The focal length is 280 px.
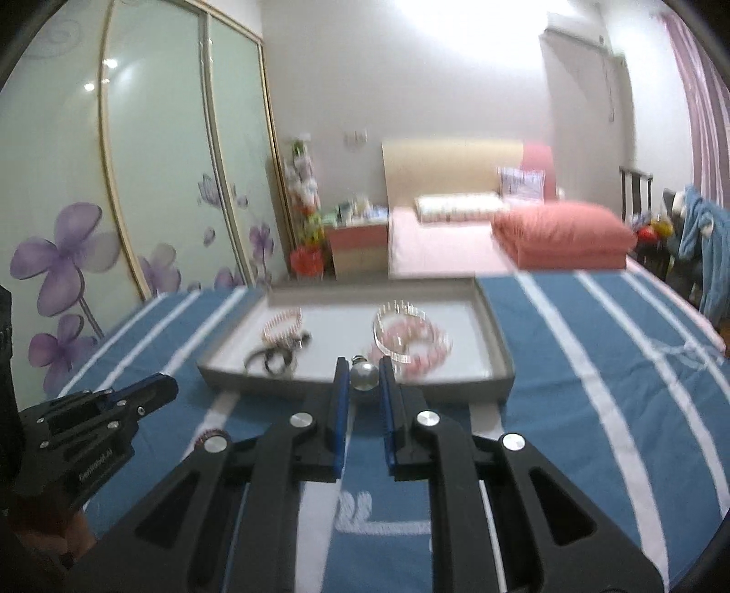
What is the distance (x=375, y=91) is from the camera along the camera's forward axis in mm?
1774

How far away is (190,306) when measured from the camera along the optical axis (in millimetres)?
486

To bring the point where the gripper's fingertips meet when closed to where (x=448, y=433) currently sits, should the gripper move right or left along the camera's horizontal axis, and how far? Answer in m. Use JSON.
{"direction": "right", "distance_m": 0.023}

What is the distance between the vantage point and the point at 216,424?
0.233m

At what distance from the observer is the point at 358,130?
1949 millimetres

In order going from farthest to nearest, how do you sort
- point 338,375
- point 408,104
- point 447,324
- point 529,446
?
point 408,104 → point 447,324 → point 338,375 → point 529,446

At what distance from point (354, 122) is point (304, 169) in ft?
1.852

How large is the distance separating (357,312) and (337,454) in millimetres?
322

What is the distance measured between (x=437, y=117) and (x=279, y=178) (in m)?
1.383

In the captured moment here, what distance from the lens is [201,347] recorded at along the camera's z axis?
355 mm

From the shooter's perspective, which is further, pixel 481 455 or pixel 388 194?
pixel 388 194

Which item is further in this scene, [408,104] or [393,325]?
[408,104]

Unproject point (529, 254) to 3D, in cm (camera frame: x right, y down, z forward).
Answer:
(72.0, -18.8, 105.9)

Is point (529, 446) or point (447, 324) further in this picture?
point (447, 324)

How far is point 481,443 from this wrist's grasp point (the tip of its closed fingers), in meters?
0.069

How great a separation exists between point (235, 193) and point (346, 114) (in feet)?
3.637

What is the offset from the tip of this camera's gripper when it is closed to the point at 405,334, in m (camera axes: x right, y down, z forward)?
(0.046, 0.006, 0.189)

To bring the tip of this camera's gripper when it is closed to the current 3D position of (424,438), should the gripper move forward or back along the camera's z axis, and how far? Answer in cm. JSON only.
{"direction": "back", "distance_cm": 5.7}

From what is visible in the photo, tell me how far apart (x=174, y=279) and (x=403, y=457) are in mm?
1328

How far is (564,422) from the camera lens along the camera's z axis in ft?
0.599

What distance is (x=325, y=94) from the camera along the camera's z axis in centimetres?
181.3

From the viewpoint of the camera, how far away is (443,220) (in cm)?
174.5

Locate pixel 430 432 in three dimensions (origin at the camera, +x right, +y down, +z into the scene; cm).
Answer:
(1.9, 3.8, 7.1)

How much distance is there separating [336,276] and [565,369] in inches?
79.72

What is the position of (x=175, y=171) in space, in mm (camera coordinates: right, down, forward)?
(-903, -603, 1021)

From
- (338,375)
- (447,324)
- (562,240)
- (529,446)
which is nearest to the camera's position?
(529,446)

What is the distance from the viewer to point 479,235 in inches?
59.30
